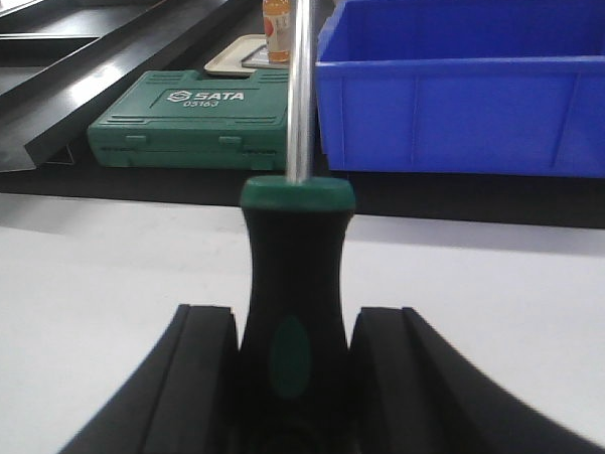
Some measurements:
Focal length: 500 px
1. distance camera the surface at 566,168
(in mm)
Its depth is about 696 mm.
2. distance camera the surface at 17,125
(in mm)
Its depth is about 969 mm.
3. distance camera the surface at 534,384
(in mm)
Its depth is about 502 mm.
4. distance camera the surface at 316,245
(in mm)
Its depth is about 98 mm.
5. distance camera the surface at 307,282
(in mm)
Its depth is about 101 mm.
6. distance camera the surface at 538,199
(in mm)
Its depth is about 701 mm.
